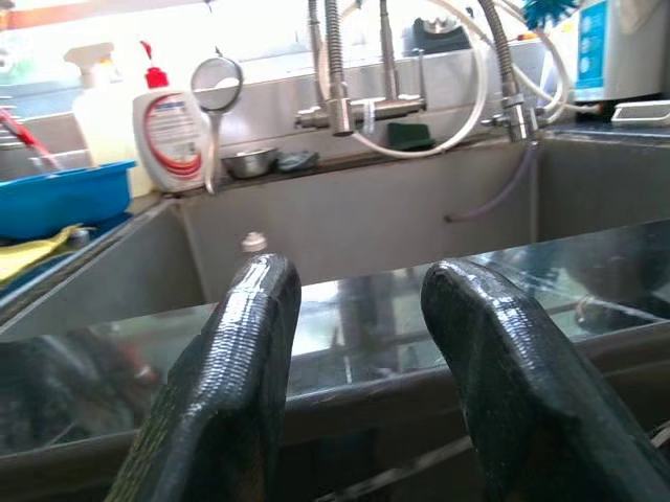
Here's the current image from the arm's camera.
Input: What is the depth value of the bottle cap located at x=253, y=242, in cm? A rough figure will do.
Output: Measured from the camera, the bottle cap located at x=253, y=242 is 52 centimeters away.
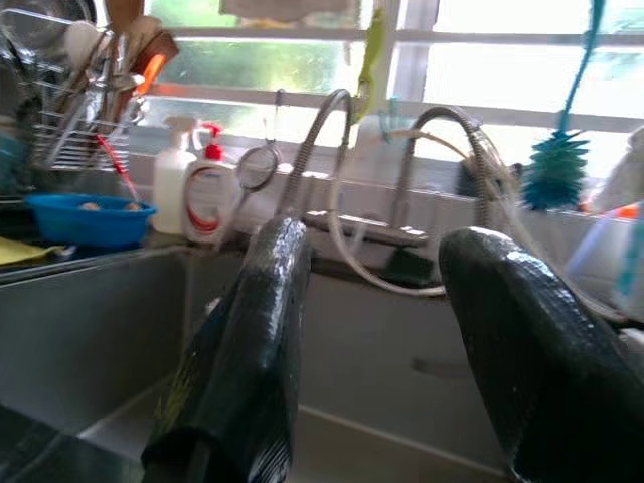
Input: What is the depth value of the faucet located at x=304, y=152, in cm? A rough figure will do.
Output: Measured from the camera, the faucet located at x=304, y=152 is 44 centimeters away.
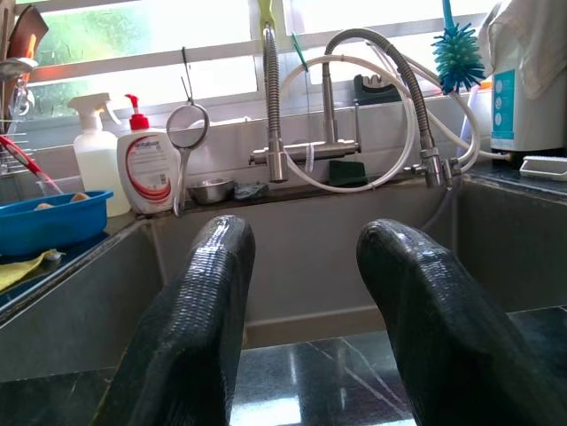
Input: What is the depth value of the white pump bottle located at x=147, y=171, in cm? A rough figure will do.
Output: Measured from the camera, the white pump bottle located at x=147, y=171 is 57 centimeters away.
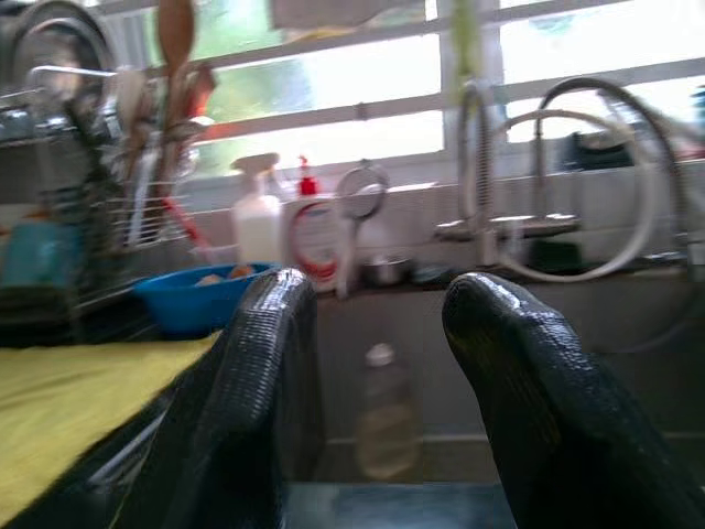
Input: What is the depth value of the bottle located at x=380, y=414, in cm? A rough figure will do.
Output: Measured from the camera, the bottle located at x=380, y=414 is 54 centimeters away.
